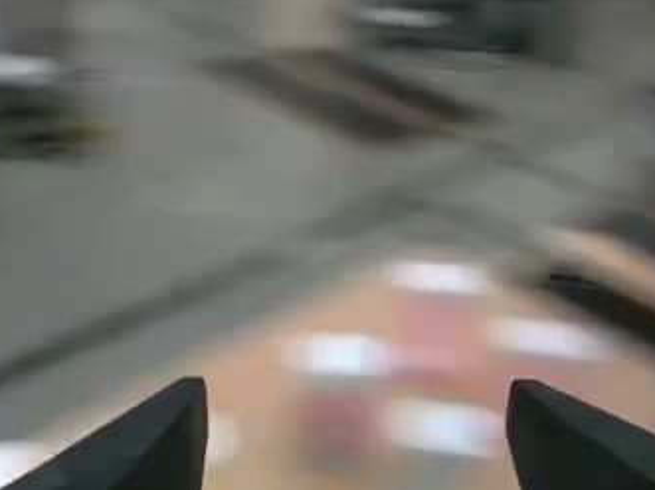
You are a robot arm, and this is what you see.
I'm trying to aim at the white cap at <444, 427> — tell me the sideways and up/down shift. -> 0.041 m right and 0.070 m down, then it's aligned.
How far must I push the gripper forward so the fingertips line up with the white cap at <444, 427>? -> Something like 0.106 m.
